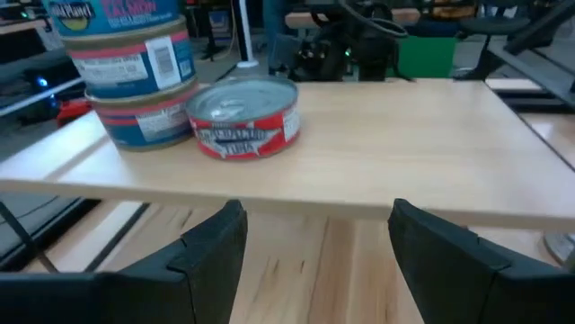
How far off is point [241, 135] from whoever took this picture, in centimeters? Tell me briefly.
From the viewpoint of this photo, point [241, 135] is 17.6 cm away.

Give me the range from the camera to point [265, 190]. Use centimeters. Tell me briefly.
In this image, the depth of point [265, 190] is roughly 16.9 cm.

Find the real distance, not the image one, between point [23, 56] and point [434, 286]. Use centimeters. Tell me briefly.
Measured in 3D, the distance from point [23, 56] to point [434, 286] is 366.2 cm.

How far from the camera would you say point [434, 286] is, in centimeters? Tell me briefly.
In this image, the depth of point [434, 286] is roughly 7.7 cm.

